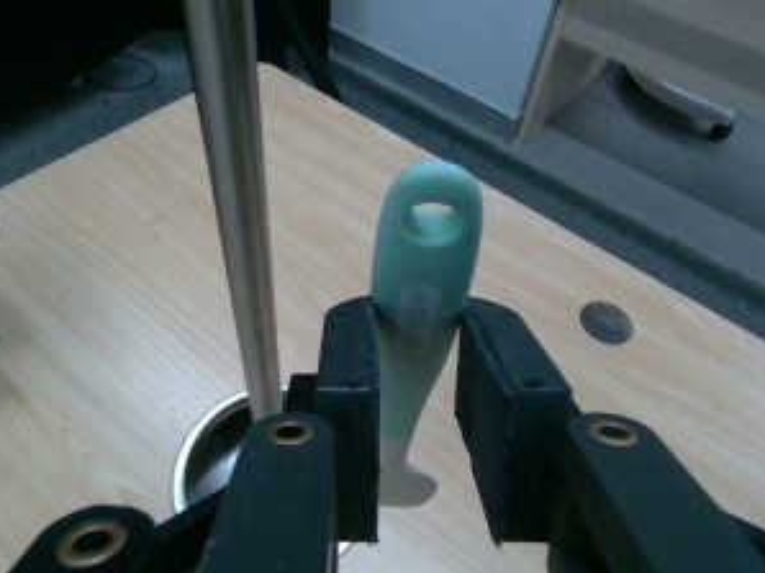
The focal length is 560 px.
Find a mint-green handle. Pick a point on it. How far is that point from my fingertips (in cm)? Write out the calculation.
Where the fingertips would meet: pixel (412, 340), depth ~ 11.2 cm
Mint-green handle: pixel (440, 265), depth ~ 9.5 cm
Ahead = object depth - fingertip depth = 9.5 - 11.2 = -1.7 cm
Right of the fingertips ~ 0.3 cm
Down from the fingertips ~ -1.4 cm
Straight-line distance = sqrt(ahead**2 + right**2 + down**2) = sqrt((-1.7)**2 + 0.3**2 + (-1.4)**2) = 2.2 cm
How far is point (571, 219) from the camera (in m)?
1.505
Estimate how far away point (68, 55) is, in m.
1.516
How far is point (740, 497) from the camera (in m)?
0.424
